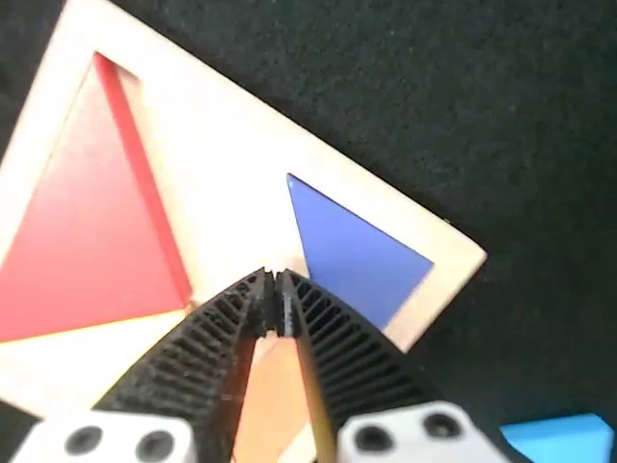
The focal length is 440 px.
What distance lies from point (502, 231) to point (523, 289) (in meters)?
0.021

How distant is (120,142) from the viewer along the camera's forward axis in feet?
0.397

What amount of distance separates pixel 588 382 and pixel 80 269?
0.169 meters

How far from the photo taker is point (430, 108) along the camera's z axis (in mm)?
122

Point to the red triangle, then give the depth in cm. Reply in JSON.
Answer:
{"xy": [87, 222], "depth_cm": 12.7}

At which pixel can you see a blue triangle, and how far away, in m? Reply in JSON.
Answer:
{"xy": [352, 256], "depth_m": 0.132}

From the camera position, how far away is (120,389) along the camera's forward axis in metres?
0.086

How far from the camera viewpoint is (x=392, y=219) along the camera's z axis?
12.8cm

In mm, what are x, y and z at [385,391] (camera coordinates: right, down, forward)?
(16, 33, 87)

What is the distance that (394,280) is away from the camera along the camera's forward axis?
0.134 m

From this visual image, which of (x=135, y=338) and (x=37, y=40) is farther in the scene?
(x=135, y=338)

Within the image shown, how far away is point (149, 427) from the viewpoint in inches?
2.96

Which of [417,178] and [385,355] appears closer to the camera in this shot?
[385,355]

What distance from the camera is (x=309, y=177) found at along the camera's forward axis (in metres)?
0.125

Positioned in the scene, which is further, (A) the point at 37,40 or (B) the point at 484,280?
(B) the point at 484,280

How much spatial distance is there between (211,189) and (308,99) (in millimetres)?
38

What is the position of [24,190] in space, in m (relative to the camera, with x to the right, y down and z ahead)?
(-0.079, -0.010, 0.124)

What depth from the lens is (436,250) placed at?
0.427ft

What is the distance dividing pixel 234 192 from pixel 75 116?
0.047 m
